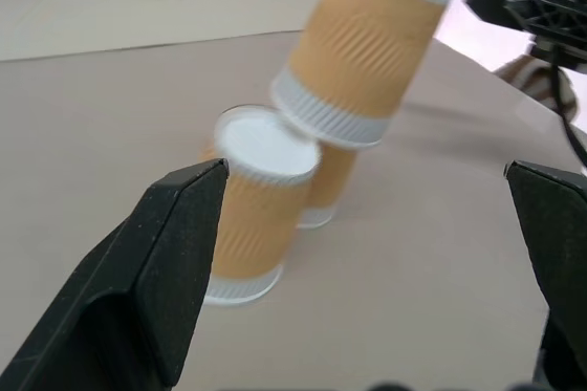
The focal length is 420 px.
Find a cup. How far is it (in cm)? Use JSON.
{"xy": [274, 159], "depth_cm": 19.3}
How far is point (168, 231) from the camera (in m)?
0.069
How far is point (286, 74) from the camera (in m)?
0.214
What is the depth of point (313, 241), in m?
0.261
